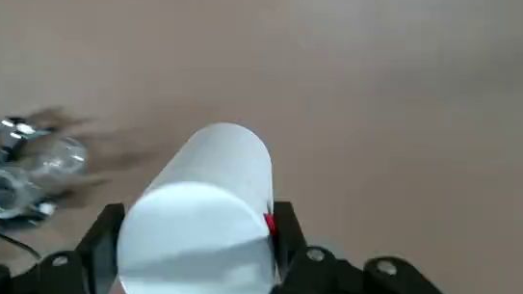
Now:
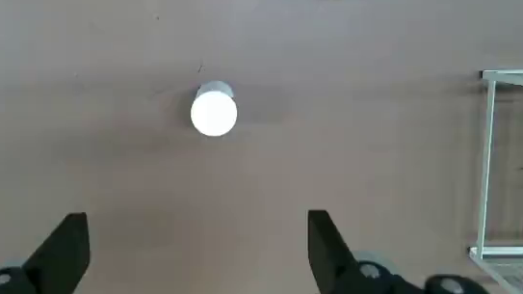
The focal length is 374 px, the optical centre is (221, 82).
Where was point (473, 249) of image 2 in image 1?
out of view
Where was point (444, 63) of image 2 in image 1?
out of view
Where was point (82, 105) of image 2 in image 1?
[314, 123]
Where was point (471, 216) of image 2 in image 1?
out of view
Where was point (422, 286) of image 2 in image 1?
on the gripper
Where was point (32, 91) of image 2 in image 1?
[256, 120]
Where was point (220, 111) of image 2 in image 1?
out of view
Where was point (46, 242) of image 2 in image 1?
on the gripper
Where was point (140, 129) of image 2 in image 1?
[384, 134]
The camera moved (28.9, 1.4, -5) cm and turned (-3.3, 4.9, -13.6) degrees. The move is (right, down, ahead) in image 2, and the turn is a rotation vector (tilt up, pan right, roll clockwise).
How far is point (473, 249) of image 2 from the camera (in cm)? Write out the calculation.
Same point in image 1: out of view, so can't triangulate
Depth ≈ 60.9 cm
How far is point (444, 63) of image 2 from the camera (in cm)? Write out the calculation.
Same point in image 1: out of view, so can't triangulate
Depth ≈ 57.1 cm
